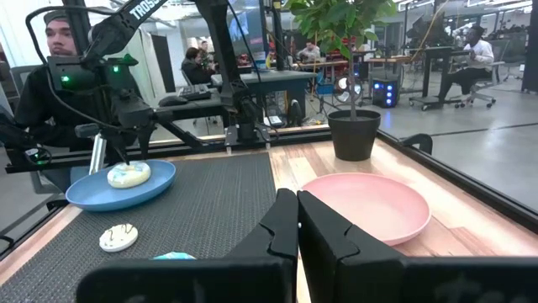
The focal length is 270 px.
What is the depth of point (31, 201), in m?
1.963
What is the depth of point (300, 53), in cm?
346.3
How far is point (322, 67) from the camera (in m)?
3.506
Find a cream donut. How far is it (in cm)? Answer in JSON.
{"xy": [129, 175], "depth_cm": 55.4}
